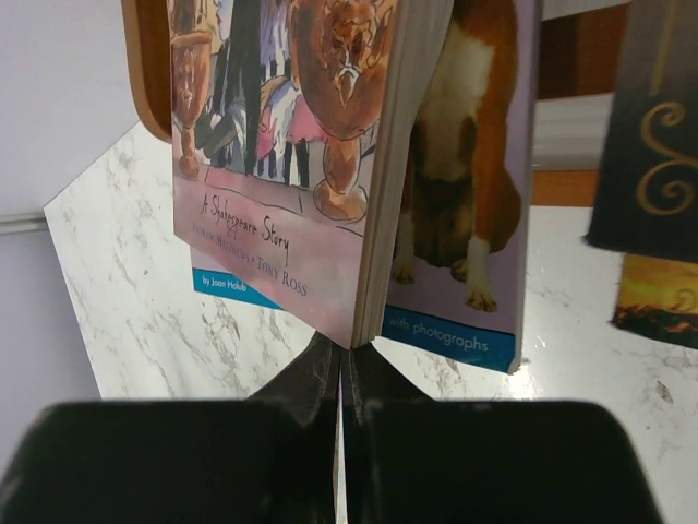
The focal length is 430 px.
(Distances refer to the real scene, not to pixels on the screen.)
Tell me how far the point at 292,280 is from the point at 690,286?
96mm

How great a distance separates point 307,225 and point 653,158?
81 mm

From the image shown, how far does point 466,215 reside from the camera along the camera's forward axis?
11.4cm

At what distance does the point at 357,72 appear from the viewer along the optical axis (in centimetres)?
10.2

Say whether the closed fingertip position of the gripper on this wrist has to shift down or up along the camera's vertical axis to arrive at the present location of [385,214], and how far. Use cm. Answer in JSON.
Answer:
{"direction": "up", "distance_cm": 3.3}

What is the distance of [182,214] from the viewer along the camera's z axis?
0.630ft

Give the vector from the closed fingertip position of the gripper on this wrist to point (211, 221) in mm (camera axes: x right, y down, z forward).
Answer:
(-52, -37, 21)

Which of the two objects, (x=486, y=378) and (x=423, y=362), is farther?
(x=423, y=362)

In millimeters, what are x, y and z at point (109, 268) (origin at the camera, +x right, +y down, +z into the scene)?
(-353, 7, 629)

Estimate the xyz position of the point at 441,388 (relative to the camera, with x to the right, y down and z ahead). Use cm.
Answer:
(7.3, 9.6, 32.8)

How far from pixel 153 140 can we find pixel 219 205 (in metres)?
0.40

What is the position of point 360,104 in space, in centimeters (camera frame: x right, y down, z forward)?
(0.3, -3.8, 10.3)

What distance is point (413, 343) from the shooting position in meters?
0.13

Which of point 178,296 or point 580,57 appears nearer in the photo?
point 580,57

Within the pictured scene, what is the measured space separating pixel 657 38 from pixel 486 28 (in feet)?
0.14

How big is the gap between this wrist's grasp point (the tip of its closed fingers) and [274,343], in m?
0.30

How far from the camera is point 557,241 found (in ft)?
0.85

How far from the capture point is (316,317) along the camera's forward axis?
122 mm

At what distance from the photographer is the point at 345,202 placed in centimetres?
10.9

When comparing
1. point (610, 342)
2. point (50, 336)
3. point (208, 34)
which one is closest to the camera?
point (208, 34)

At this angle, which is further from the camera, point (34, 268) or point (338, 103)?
point (34, 268)

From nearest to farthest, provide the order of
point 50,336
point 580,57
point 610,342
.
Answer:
point 580,57 → point 610,342 → point 50,336

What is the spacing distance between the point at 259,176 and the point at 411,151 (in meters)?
0.05

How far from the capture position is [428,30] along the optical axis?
0.10m

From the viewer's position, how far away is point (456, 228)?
11.6 cm

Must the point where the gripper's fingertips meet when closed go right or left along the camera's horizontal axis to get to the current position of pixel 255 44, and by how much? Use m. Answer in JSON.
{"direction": "left", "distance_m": 0.026}

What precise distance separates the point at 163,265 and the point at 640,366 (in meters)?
0.50
